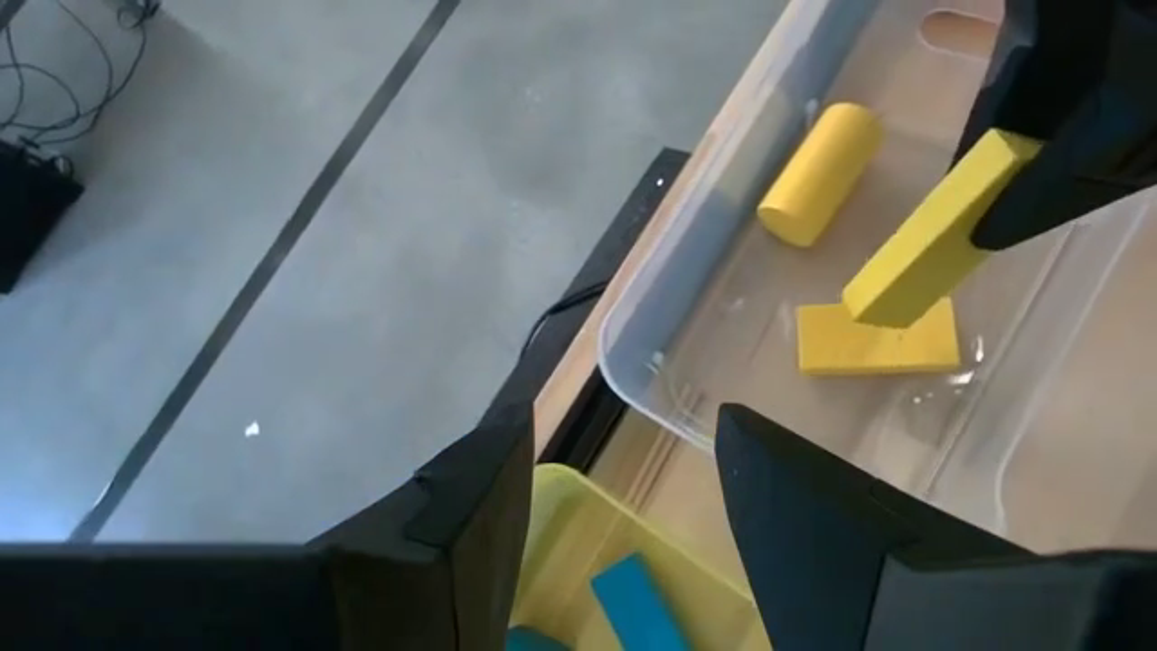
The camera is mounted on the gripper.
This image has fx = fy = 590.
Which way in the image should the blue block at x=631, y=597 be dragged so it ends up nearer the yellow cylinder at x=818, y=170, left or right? Right
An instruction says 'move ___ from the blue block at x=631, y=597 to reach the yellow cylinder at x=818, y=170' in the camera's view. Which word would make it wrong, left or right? Left
